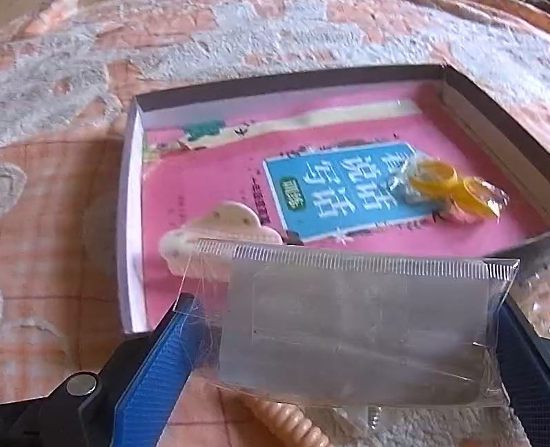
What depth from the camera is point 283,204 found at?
0.945 ft

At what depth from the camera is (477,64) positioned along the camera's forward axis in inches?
18.17

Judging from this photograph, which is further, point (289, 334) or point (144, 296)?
point (144, 296)

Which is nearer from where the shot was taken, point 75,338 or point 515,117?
point 75,338

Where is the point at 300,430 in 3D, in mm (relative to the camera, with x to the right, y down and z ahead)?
(9, 95, 180)

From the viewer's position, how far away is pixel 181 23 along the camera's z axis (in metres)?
0.552

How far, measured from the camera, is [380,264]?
0.108m

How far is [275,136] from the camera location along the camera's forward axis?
0.343 m

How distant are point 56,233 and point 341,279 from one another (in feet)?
0.798

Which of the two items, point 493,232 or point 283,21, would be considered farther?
point 283,21

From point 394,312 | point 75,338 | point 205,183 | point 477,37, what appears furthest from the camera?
point 477,37

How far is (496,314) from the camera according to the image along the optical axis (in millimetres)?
100

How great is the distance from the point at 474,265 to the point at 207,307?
72mm

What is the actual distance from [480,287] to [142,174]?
27.0 cm

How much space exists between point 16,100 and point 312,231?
38.8 cm

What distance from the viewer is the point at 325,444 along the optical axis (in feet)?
0.575

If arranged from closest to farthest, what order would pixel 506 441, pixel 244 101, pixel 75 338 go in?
pixel 506 441, pixel 75 338, pixel 244 101

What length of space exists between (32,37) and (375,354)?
27.12 inches

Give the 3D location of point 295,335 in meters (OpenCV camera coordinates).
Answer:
(0.005, 0.029, 0.107)

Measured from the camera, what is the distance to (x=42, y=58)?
19.46 inches

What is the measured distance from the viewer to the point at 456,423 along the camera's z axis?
0.618 feet

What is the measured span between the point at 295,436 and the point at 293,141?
0.230m

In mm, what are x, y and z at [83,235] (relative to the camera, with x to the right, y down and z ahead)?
(-135, 10, 276)
